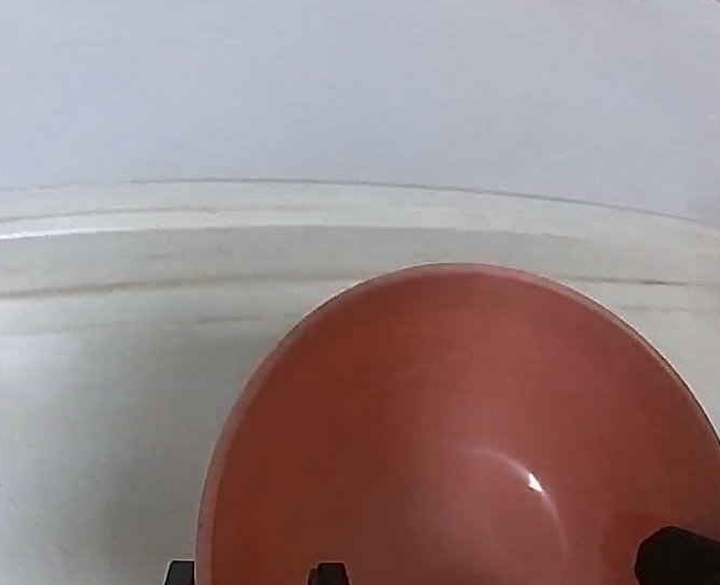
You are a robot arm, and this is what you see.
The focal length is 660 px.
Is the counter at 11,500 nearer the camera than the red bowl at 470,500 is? No
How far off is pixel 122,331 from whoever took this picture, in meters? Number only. 0.330
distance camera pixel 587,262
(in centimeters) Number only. 47.9
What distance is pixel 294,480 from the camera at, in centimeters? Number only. 14.2
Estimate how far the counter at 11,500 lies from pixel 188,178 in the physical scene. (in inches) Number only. 7.2
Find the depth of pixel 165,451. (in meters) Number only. 0.290
